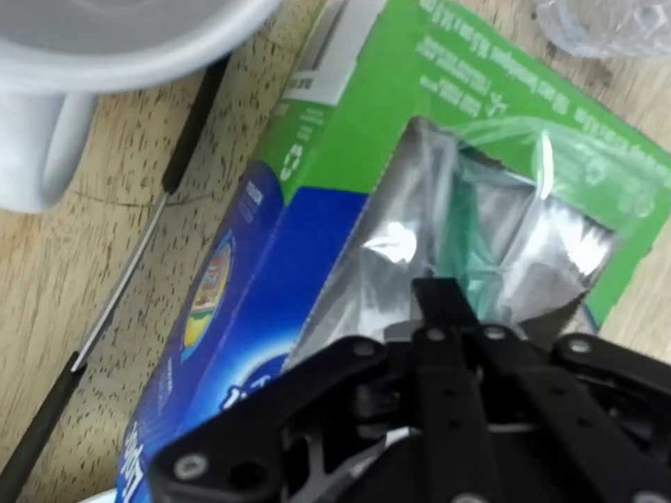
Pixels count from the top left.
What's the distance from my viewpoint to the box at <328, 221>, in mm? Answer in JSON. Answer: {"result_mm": 142}
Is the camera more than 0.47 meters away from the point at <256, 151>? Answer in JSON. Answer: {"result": false}
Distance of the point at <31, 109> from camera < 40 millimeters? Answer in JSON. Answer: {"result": false}
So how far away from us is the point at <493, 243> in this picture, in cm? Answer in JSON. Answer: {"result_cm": 16.2}
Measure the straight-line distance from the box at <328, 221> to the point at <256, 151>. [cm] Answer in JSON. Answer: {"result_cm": 7.0}
